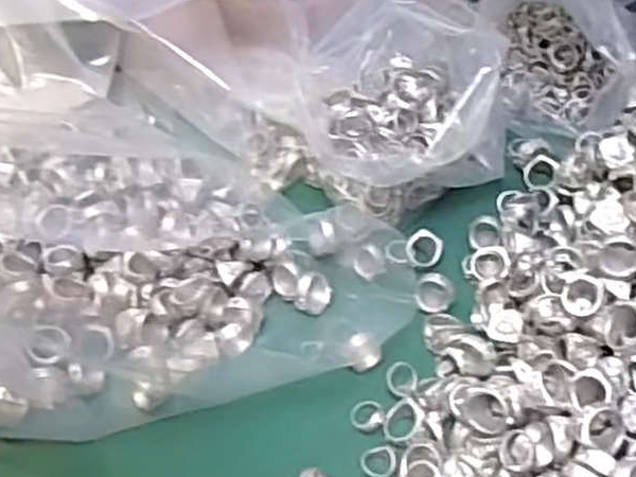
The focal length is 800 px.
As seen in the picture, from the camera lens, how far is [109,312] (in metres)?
0.54

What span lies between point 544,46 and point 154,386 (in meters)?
0.42

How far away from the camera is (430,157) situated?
55.8cm

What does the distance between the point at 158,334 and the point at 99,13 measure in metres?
0.25

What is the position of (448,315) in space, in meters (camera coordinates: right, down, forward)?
(0.090, 0.052, 0.539)

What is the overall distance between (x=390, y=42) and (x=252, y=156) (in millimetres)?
141

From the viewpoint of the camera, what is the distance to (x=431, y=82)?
0.58m

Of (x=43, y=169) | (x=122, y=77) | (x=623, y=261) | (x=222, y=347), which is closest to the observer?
(x=623, y=261)

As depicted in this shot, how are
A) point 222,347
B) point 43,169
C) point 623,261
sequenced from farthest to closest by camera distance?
point 43,169, point 222,347, point 623,261

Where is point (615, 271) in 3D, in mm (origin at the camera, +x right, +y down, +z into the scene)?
(170, 19, 444)

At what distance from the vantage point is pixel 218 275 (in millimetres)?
565

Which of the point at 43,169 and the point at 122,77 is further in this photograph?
the point at 122,77

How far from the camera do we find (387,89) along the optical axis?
581mm

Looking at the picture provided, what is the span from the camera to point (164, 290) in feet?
1.84

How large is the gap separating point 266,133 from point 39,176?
0.17m

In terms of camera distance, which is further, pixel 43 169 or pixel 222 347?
pixel 43 169

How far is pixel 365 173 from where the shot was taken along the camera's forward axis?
0.56 meters

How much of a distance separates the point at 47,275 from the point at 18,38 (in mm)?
296

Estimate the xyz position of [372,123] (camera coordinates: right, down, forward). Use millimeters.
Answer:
(40, -81, 570)

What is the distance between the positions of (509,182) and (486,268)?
10.1 cm

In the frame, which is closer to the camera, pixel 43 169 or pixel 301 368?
pixel 301 368

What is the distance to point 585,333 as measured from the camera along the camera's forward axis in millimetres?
443

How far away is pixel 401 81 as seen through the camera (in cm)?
57.9
